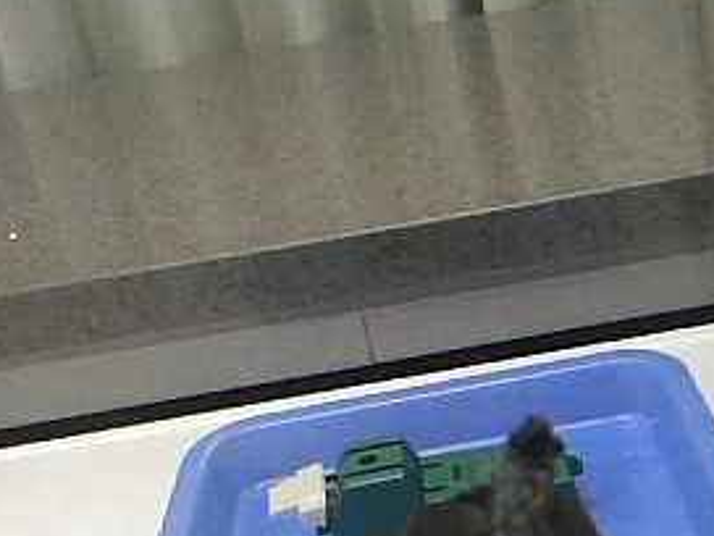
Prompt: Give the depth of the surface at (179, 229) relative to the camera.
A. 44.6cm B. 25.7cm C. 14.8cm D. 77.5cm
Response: D.

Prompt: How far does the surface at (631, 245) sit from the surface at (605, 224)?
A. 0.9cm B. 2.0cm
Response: B.

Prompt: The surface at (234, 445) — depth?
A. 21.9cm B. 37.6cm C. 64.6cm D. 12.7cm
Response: C.

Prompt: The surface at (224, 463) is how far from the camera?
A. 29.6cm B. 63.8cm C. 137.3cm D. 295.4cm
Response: B.

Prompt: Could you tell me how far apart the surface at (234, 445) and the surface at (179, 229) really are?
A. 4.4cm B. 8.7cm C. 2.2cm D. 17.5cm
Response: D.

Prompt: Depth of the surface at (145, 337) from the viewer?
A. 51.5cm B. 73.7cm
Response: B.

